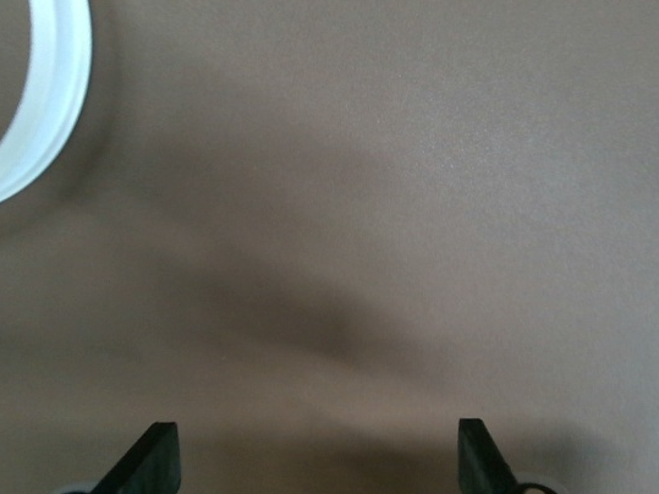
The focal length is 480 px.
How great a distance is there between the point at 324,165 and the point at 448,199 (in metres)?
0.05

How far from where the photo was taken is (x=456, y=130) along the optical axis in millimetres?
189

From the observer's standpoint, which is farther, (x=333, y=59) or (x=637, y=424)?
(x=637, y=424)

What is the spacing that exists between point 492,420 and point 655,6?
0.605 feet

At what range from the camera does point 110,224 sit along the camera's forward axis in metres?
0.20

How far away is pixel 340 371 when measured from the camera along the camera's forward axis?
0.21 meters

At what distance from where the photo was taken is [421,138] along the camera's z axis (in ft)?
0.62

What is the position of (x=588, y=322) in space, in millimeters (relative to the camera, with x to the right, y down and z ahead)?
(115, 33, 204)

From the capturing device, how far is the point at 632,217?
194 millimetres

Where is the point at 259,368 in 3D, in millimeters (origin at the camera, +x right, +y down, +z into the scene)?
(-31, 55, 214)

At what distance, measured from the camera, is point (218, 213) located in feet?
0.65

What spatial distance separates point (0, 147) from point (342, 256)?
13.2 centimetres

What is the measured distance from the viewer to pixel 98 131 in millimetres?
194

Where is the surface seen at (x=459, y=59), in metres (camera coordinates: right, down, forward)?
(0.051, -0.073, 0.183)

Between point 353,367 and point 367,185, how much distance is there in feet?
0.27

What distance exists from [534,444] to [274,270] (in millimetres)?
147

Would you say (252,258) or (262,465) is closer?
(252,258)

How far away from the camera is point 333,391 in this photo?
0.21m

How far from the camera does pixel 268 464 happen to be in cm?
22.4

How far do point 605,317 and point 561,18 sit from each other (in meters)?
0.13
